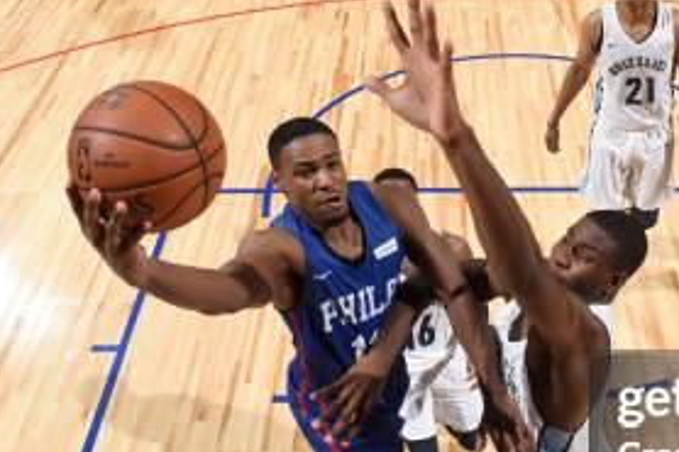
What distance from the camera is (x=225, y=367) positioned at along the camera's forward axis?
14.0 feet

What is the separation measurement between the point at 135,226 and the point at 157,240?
2.91 metres

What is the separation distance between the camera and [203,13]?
7480 mm

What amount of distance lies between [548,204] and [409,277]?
8.40 feet

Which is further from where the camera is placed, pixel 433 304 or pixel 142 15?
pixel 142 15

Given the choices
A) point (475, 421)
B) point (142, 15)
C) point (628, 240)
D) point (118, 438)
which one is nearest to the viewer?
point (628, 240)

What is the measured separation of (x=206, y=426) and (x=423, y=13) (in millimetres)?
2803

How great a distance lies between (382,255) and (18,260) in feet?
10.4

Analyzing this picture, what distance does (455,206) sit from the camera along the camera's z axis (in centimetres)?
507

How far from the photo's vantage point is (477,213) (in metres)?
1.57

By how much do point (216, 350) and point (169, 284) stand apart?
222 centimetres

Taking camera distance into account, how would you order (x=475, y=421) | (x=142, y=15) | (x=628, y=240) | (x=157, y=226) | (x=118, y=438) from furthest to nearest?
(x=142, y=15)
(x=118, y=438)
(x=475, y=421)
(x=157, y=226)
(x=628, y=240)

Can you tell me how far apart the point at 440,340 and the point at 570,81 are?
181cm

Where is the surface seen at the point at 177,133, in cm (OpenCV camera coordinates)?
(-48, -28, 268)

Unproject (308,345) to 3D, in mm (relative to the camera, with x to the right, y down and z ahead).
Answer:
(-83, 351, 2537)

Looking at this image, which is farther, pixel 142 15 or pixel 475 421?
pixel 142 15

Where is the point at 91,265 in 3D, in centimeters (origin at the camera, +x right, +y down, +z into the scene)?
(-135, 22, 500)

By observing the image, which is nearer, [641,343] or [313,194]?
[313,194]

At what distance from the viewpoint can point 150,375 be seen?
426cm

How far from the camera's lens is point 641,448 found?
12.1 ft

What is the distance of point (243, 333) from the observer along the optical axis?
4.45 m

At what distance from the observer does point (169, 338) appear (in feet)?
14.6

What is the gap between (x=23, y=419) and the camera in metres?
4.13
